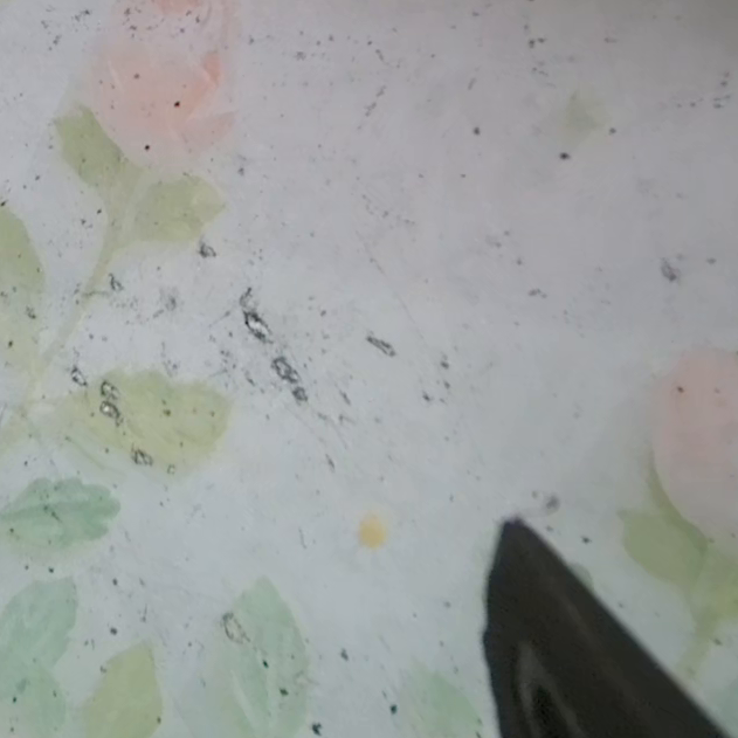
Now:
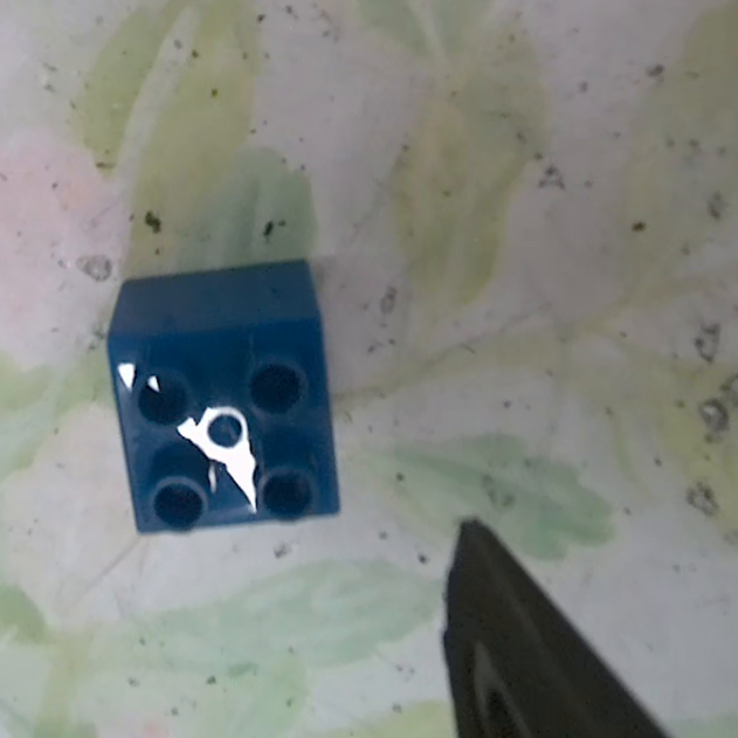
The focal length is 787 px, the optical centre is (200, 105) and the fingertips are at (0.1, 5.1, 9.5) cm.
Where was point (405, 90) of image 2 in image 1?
out of view
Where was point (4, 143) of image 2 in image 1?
out of view
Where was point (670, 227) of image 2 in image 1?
[22, 335]
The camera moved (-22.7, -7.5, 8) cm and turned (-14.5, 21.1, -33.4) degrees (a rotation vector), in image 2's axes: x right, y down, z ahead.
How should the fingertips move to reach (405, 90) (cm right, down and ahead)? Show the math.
Match in image 1: out of view, so can't triangulate
Depth ≈ 12.7 cm
Right of the camera = (x − centre x) × depth ÷ focal length = (405 − 200) × 12.7 ÷ 787 = 3.3 cm
Down from the camera = (y − centre y) × depth ÷ focal length = (90 − 105) × 12.7 ÷ 787 = -0.2 cm
From the fingertips = (right, down, depth) − fingertips = (3.3, -0.2, 12.7) − (0.1, 5.1, 9.5) = (3.2, -5.3, 3.2) cm
Is that point where the fingertips would close? no
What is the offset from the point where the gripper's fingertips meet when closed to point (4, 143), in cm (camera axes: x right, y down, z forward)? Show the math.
Match in image 1: out of view, so can't triangulate
Depth ≈ 13.1 cm
Right of the camera = (x − centre x) × depth ÷ focal length = (4 − 200) × 13.1 ÷ 787 = -3.3 cm
Down from the camera = (y − centre y) × depth ÷ focal length = (143 − 105) × 13.1 ÷ 787 = 0.6 cm
From the fingertips = (right, down, depth) − fingertips = (-3.3, 0.6, 13.1) − (0.1, 5.1, 9.5) = (-3.4, -4.5, 3.6) cm
Is that point where the fingertips would close? no
